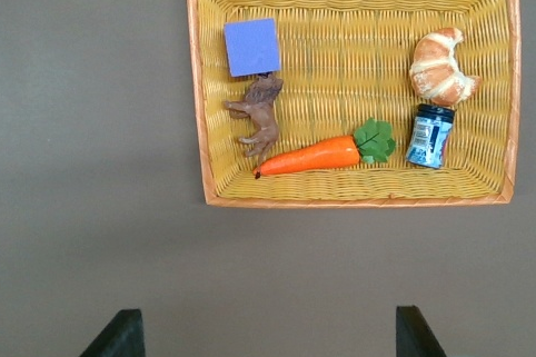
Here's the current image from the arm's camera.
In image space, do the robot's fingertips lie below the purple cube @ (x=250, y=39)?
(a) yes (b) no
a
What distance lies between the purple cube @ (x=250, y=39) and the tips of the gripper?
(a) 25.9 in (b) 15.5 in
b
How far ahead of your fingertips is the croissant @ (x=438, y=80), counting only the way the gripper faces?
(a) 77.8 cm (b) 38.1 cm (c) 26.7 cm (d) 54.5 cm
b
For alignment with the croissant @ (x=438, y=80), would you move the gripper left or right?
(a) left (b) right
b
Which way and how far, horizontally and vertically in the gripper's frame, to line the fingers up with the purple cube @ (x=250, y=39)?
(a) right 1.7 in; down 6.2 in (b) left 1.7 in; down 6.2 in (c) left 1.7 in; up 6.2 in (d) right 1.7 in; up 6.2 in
c
